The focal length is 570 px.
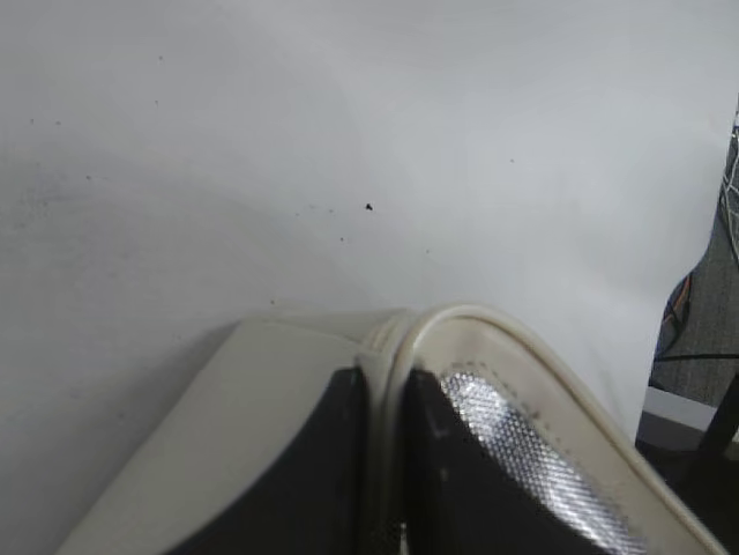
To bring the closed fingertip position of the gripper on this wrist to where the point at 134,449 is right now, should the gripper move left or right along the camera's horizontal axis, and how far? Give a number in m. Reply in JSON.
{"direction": "left", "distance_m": 0.092}

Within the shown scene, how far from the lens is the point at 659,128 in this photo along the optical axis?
352 millimetres

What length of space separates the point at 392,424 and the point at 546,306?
0.217m

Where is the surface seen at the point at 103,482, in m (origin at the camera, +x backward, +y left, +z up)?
(-0.214, 0.099, -0.083)

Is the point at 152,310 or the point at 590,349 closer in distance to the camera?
the point at 152,310

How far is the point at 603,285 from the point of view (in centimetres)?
32.1

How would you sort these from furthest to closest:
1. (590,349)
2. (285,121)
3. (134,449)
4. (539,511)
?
(590,349) > (285,121) > (134,449) > (539,511)

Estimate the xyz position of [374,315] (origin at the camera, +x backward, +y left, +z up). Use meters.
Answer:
(-0.258, -0.002, -0.026)

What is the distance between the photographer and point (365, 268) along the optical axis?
264 millimetres

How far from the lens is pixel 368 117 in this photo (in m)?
0.274

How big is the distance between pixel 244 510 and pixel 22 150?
7.86 inches

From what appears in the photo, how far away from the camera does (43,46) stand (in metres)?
0.223

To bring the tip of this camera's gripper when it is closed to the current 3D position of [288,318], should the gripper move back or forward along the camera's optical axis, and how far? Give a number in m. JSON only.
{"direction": "forward", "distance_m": 0.126}

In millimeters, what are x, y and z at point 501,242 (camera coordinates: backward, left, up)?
(-296, -69, 9)

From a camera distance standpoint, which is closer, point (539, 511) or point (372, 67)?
point (539, 511)

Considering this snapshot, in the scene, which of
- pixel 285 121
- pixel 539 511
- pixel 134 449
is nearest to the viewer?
pixel 539 511

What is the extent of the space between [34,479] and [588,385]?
0.855ft

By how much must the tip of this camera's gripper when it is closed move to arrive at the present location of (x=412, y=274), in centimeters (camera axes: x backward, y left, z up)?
(-15.4, -1.8, 2.8)

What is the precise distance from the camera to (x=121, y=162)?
0.229m

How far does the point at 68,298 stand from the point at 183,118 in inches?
3.37

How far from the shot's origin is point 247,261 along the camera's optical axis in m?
0.244

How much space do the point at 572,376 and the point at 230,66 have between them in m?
0.228

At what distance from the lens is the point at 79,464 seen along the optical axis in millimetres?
211

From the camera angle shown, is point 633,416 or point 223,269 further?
point 633,416

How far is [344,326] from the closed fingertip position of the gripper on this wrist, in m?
0.127

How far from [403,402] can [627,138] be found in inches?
11.61

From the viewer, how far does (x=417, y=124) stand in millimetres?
284
